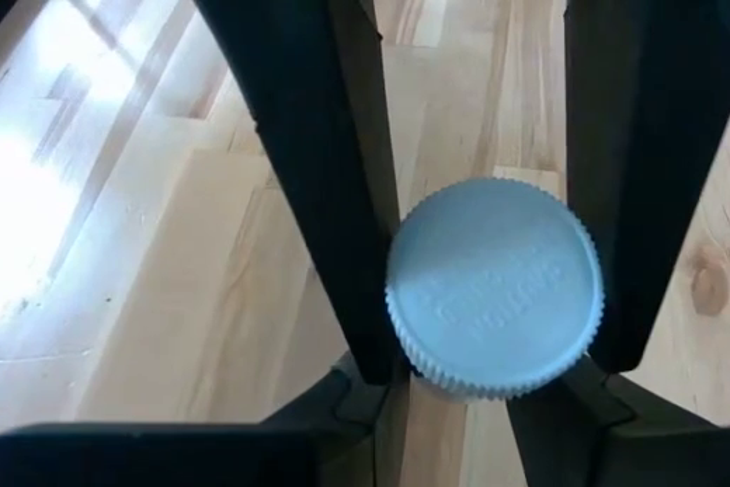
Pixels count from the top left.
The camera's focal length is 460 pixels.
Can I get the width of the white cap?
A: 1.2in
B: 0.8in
A: 1.2in
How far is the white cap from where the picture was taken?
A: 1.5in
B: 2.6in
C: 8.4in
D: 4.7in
B: 2.6in
